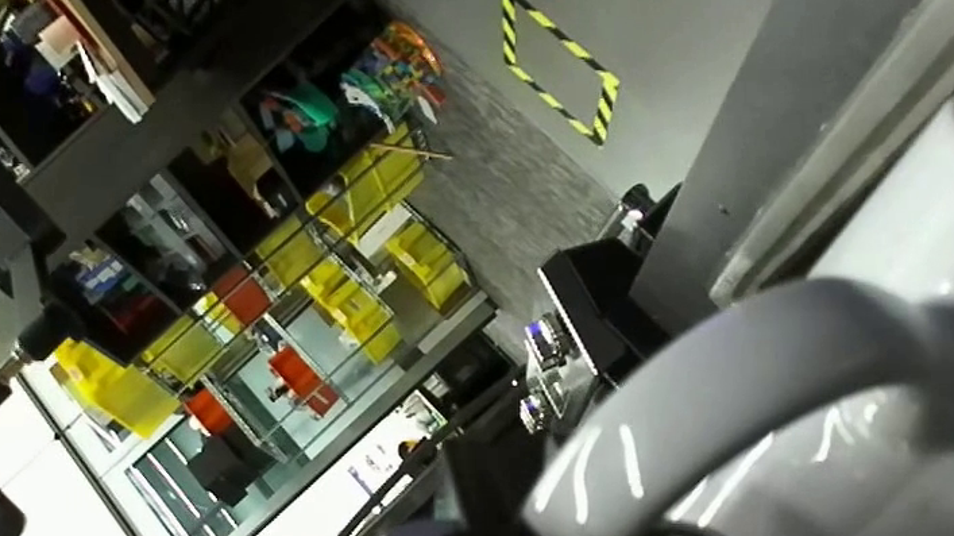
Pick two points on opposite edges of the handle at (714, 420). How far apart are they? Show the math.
Physical size ~ 5.3 cm
Endpoints: (534, 532), (906, 302)
Size in pixels = sqrt((906 - 534)**2 + (532 - 302)**2) = 437 px
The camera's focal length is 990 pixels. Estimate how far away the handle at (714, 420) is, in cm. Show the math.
Depth = focal length * physical size / size in pixels = 990 * 5.3 / 437 = 12.0 cm
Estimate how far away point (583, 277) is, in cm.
103.8
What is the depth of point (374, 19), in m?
3.902
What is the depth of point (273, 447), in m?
6.253
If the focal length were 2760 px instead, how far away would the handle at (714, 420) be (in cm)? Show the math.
Depth = focal length * physical size / size in pixels = 2760 * 5.3 / 437 = 33.5 cm
